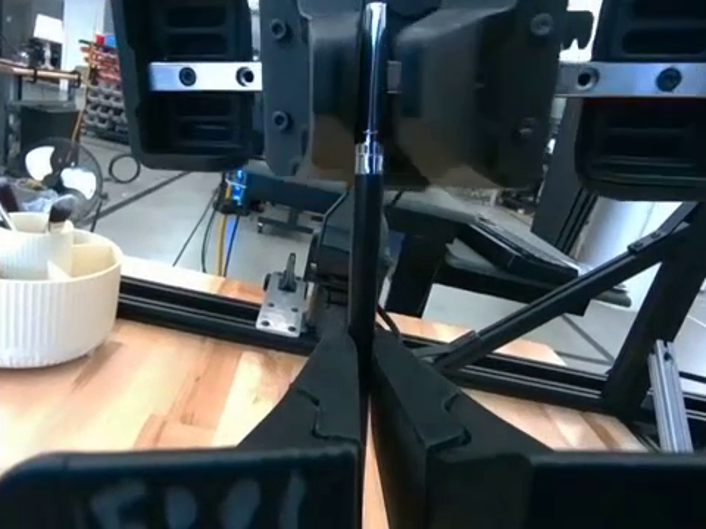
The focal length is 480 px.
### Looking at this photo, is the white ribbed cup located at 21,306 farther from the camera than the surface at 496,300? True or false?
false

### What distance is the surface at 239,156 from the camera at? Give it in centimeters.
roughly 16.3 centimeters

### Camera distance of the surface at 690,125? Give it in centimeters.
roughly 14.2 centimeters

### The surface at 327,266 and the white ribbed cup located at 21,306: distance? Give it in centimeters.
roughly 27.5 centimeters

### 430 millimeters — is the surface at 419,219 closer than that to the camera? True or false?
false

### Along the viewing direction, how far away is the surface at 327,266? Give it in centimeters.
roughly 49.8 centimeters

